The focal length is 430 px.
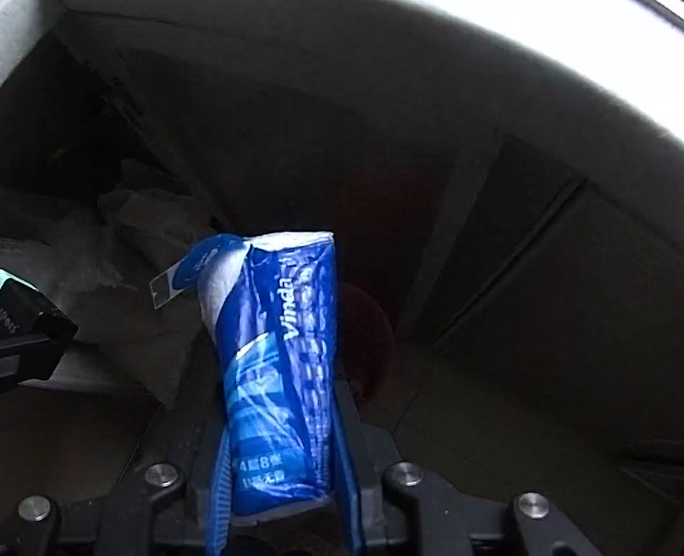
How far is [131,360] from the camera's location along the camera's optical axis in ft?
2.127

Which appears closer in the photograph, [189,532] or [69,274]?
[189,532]

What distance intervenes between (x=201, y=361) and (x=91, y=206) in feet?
1.252

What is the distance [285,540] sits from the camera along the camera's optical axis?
0.722 meters

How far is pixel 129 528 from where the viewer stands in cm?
5.8

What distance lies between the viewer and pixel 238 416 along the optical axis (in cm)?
9.7

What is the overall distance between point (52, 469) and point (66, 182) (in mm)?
450

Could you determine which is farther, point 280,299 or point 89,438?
point 89,438

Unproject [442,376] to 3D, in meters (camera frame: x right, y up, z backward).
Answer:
(0.196, -0.187, -0.779)

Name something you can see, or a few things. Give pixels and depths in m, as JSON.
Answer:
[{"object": "bin", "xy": [364, 327], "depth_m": 0.675}, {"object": "blue tissue pack", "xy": [278, 355], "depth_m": 0.104}]

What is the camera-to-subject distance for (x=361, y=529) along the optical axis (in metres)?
0.069

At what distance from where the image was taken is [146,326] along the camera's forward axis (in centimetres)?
66.4

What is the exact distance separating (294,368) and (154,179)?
0.562 metres

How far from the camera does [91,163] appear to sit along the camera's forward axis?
1.625ft

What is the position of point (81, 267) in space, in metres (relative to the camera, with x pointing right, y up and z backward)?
(-0.338, 0.014, -0.471)

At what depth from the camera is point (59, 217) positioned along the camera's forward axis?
476 mm

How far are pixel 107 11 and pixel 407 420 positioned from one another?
766 mm

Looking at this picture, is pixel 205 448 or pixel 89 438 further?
pixel 89 438
